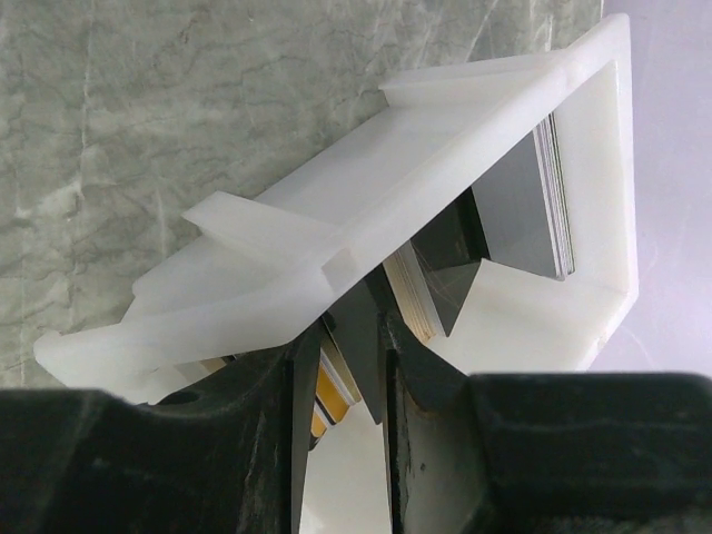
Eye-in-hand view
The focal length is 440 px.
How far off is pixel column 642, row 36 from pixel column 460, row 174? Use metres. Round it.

0.30 metres

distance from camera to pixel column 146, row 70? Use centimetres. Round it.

12 centimetres

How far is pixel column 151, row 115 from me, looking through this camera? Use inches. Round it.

5 inches

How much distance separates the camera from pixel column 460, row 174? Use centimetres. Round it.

10 centimetres

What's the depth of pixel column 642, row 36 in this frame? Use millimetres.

302 millimetres

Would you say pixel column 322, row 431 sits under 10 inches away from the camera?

yes

